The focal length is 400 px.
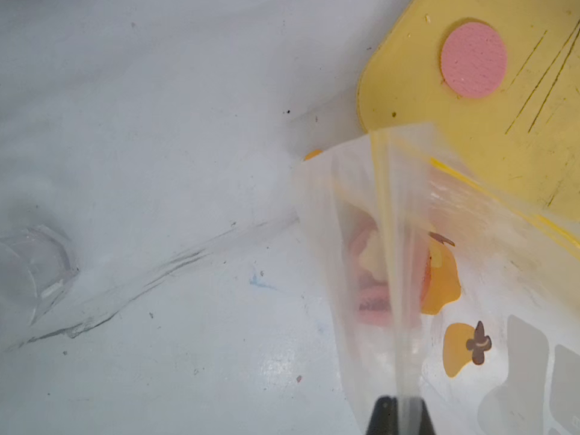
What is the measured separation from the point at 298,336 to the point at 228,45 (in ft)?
0.578

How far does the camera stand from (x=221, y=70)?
0.249 m

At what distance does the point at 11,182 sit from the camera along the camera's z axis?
27.6 centimetres

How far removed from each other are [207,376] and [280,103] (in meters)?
0.172

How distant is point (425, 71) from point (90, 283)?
23.7 cm

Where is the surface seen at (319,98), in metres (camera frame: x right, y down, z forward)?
(0.019, -0.068, 0.246)

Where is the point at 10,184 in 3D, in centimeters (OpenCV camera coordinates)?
(-15.3, -2.0, 27.7)

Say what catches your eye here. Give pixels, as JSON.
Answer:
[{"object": "resealable bag", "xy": [546, 323]}]

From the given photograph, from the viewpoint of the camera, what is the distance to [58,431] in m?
0.309

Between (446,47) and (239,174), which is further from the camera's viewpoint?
(239,174)

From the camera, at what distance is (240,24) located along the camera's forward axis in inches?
9.55

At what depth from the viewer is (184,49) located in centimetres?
24.9

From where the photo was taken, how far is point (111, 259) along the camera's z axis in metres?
0.281

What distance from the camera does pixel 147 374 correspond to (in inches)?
11.63

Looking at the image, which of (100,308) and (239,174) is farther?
(100,308)

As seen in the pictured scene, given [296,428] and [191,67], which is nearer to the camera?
[191,67]

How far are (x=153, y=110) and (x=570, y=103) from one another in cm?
25.9

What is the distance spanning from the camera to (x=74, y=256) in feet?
0.929
